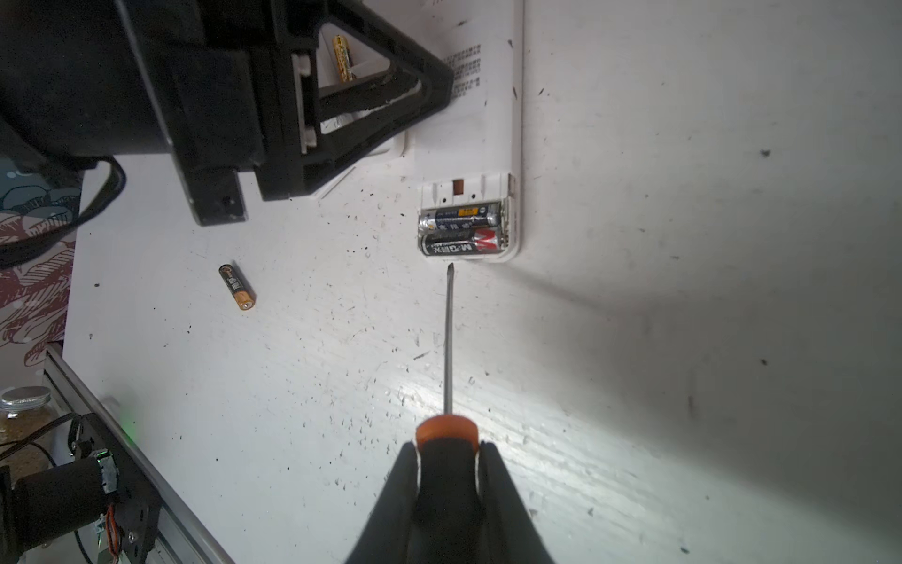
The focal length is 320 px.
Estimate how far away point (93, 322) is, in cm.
41.2
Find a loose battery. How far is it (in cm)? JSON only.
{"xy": [236, 286], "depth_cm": 24.7}
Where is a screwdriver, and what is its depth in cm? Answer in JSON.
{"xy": [447, 342], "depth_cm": 14.6}
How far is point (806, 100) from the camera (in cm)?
10.6
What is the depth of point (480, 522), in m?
0.074
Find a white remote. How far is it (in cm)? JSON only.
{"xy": [489, 122], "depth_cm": 14.1}
